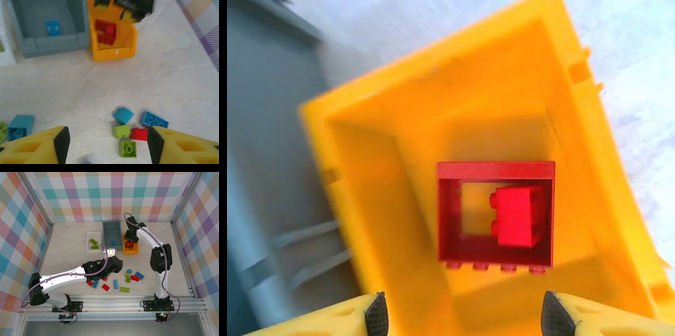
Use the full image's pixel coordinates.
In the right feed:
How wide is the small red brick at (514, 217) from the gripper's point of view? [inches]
Around 1.1 inches
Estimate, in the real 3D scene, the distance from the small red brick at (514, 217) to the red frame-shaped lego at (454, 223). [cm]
Around 4.5 centimeters
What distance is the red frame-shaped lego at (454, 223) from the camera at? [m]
Around 0.197 meters
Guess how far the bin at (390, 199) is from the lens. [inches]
Around 6.8 inches
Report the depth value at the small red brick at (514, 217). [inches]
Around 6.6 inches
